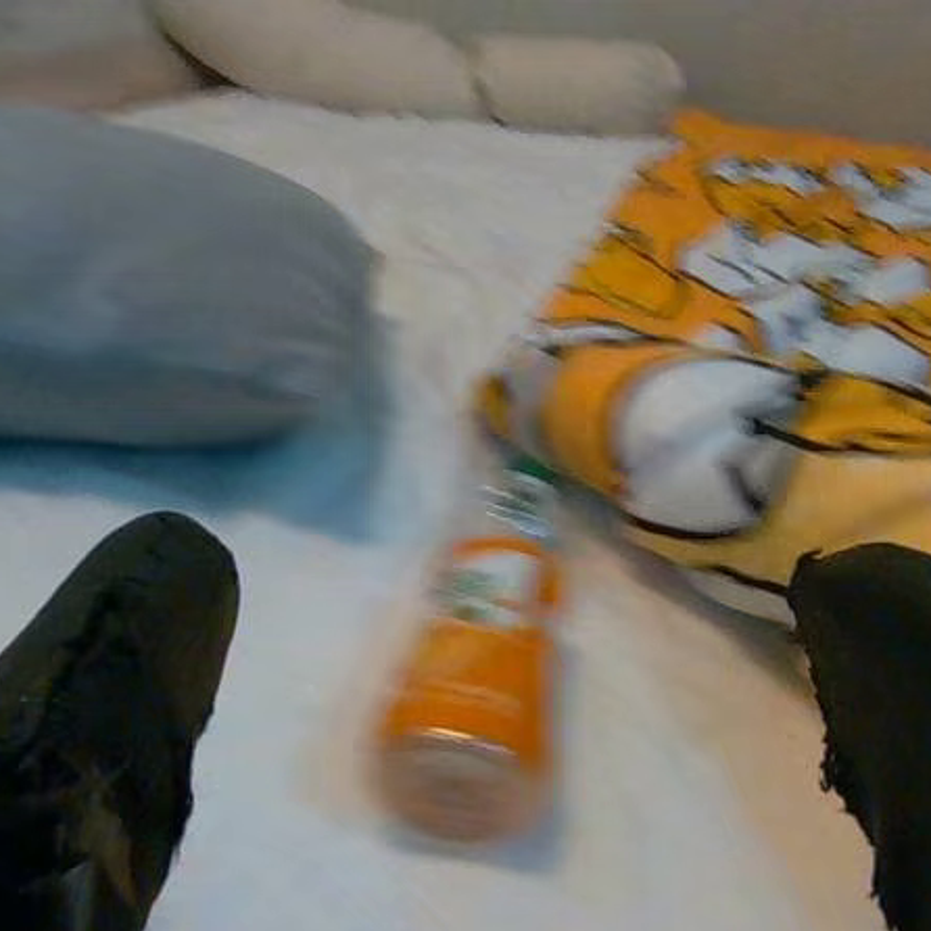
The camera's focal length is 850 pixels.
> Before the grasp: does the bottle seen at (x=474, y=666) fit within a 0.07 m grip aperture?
Yes.
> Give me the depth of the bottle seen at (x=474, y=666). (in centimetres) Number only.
27.0
